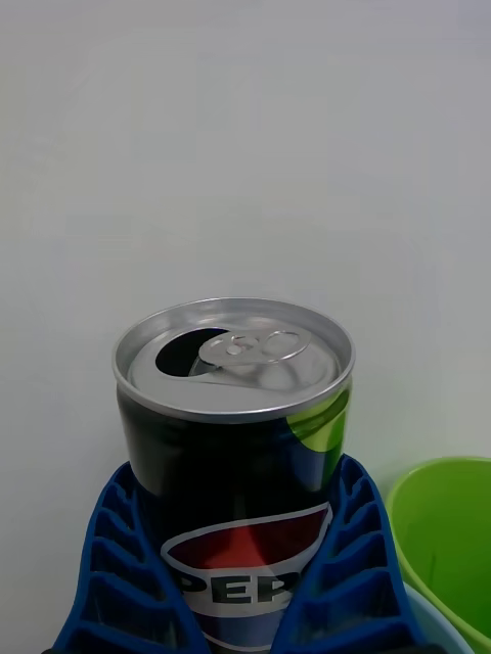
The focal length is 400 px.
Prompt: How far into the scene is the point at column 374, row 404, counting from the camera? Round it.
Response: 11 inches

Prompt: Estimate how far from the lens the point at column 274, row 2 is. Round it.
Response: 9 inches

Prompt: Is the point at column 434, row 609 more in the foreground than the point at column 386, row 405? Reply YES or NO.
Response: YES

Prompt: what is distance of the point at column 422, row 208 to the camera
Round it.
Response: 10 inches

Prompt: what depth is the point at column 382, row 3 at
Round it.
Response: 9 inches

